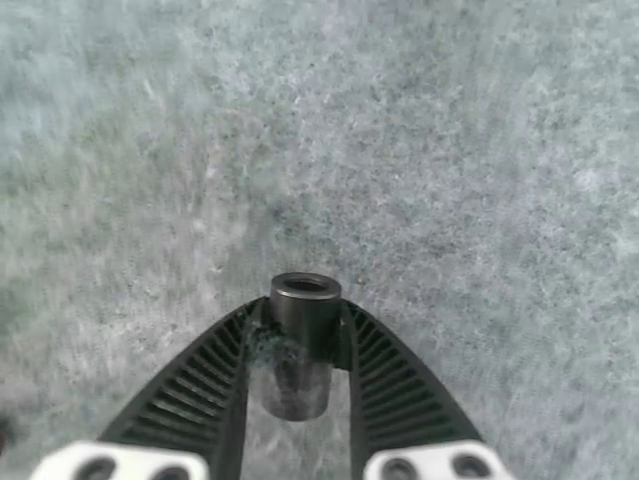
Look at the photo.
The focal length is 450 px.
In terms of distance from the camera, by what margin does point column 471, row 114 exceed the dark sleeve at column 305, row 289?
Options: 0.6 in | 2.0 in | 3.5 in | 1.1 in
1.1 in

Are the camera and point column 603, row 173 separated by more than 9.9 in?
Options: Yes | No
No

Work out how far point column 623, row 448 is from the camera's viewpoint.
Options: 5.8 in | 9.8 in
5.8 in

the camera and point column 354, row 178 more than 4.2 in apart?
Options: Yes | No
Yes

